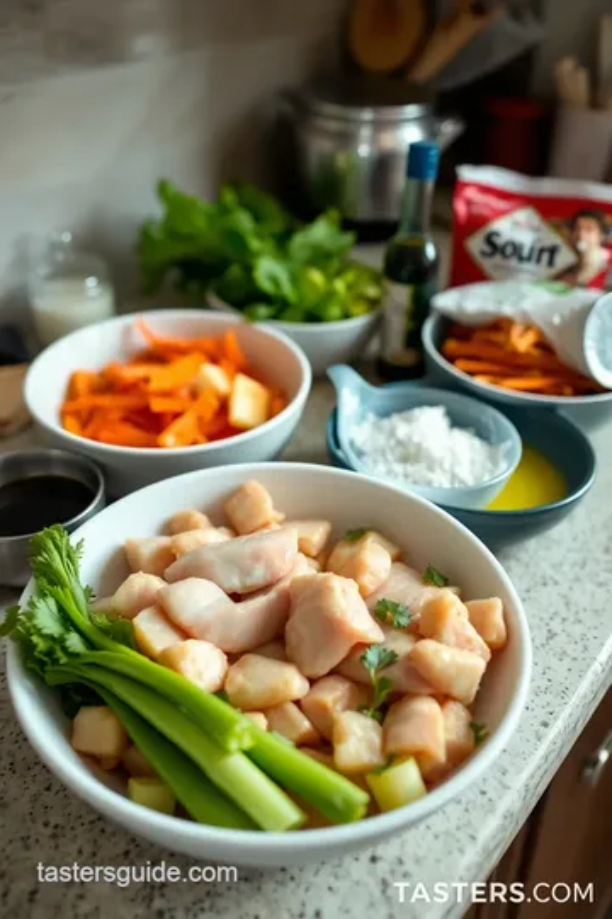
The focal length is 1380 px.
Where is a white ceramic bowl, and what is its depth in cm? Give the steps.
Position in the image: (121, 348)
Edge pixels: (26, 399), (308, 392)
Apparent span = sqrt((308 - 26)^2 + (399 - 392)^2) = 282 px
Real span: about 19.6 cm
Distance from the camera = focal length * real span / apparent span = 1380 * 19.6 / 282 = 95.9 cm
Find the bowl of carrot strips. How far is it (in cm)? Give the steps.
Position in the image: (169, 395)
Edge pixels: (26, 402), (308, 388)
Apparent span = sqrt((308 - 26)^2 + (402 - 388)^2) = 282 px
Real span: about 19.3 cm
Distance from the camera = focal length * real span / apparent span = 1380 * 19.3 / 282 = 94.4 cm
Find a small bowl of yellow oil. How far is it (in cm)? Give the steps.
Position in the image: (531, 482)
Edge pixels: (337, 465), (592, 472)
Apparent span = sqrt((592 - 337)^2 + (472 - 465)^2) = 255 px
Real span: about 17.5 cm
Distance from the camera = focal length * real span / apparent span = 1380 * 17.5 / 255 = 94.7 cm
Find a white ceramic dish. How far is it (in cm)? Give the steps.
Position in the image: (300, 504)
Edge pixels: (29, 734), (504, 576)
Apparent span = sqrt((504 - 29)^2 + (734 - 576)^2) = 501 px
Real span: about 28.7 cm
Distance from the camera = focal length * real span / apparent span = 1380 * 28.7 / 501 = 79.1 cm
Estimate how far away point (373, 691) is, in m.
0.737
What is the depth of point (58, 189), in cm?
109.0
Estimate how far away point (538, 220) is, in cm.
105.8
